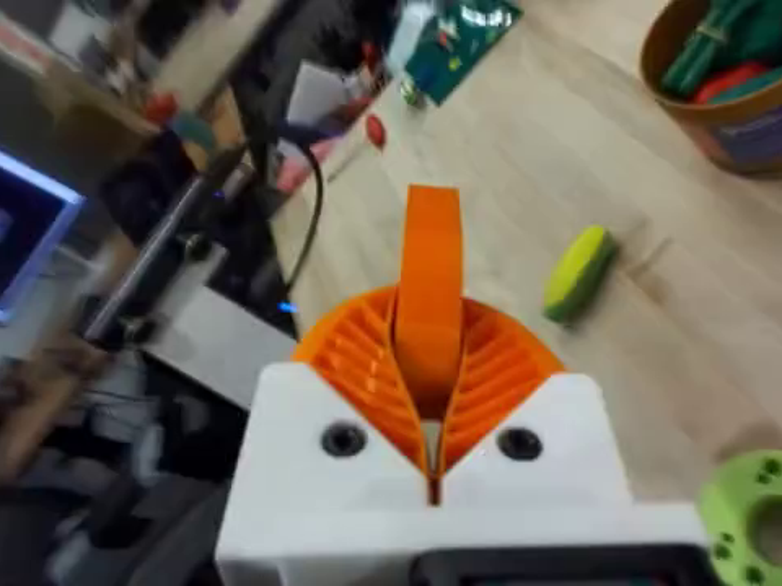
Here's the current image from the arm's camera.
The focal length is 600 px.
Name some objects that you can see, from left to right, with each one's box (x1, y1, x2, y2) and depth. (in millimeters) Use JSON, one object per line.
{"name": "small red object", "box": [365, 114, 386, 150], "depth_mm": 902}
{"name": "green and yellow object", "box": [543, 226, 617, 322], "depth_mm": 485}
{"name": "small red object", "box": [692, 62, 769, 104], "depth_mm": 415}

